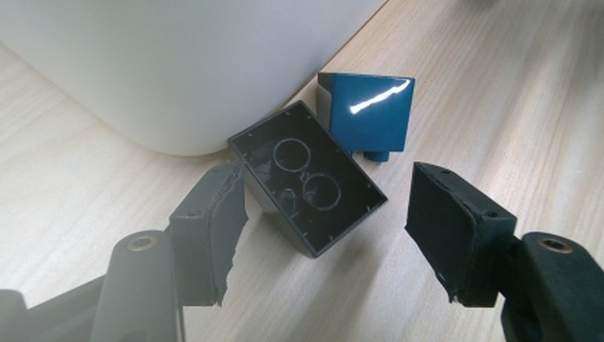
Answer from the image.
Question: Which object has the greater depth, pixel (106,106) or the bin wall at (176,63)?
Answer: Pixel (106,106)

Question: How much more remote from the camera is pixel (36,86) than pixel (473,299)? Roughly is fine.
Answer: Roughly 6cm

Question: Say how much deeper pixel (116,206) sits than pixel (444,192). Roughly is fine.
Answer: Roughly 3cm

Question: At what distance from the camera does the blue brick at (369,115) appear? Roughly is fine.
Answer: Roughly 12cm

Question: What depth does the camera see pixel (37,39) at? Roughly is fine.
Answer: Roughly 8cm

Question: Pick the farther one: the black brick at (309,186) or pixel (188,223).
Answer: The black brick at (309,186)

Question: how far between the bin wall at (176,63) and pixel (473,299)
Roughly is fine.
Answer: Roughly 9cm

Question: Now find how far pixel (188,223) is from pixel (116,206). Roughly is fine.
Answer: Roughly 6cm

